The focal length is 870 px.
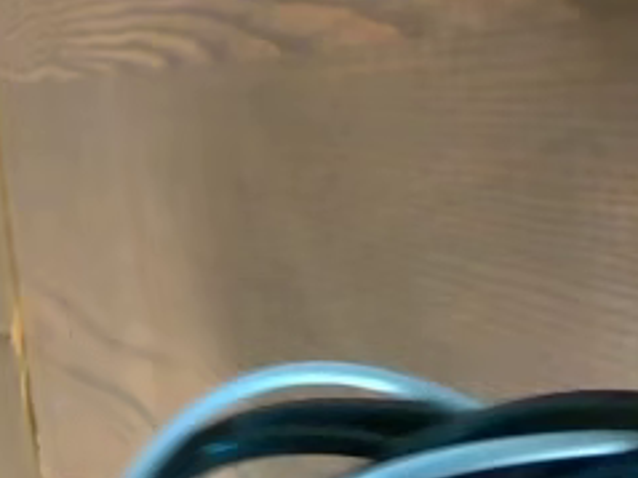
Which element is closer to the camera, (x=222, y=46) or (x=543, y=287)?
(x=543, y=287)

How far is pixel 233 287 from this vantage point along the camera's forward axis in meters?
0.46

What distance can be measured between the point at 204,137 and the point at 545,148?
248 millimetres

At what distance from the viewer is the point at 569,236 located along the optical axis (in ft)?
0.83

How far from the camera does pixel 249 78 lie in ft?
1.37

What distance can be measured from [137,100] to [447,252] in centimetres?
29.7

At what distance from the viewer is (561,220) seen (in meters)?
0.26

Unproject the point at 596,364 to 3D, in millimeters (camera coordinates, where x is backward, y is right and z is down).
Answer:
(-250, 83, 37)

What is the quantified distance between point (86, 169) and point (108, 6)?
0.436 ft

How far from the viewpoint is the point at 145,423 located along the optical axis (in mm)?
622

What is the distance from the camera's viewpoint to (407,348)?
1.092 ft

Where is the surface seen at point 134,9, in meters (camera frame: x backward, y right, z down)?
(-0.528, -0.105, -0.133)

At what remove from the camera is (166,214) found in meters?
0.53

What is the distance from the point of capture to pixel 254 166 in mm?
423

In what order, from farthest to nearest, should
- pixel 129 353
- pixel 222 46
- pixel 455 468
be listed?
pixel 129 353
pixel 222 46
pixel 455 468

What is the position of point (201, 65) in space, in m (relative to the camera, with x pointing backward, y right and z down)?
(-0.462, -0.059, -0.088)

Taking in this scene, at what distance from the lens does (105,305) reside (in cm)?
66.2

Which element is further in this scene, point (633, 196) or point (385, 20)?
point (385, 20)

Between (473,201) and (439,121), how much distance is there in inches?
1.25

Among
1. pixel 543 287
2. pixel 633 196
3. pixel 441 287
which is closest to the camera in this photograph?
pixel 633 196

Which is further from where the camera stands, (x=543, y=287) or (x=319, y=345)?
(x=319, y=345)

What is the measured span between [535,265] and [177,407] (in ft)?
1.13

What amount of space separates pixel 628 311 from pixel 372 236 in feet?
0.42
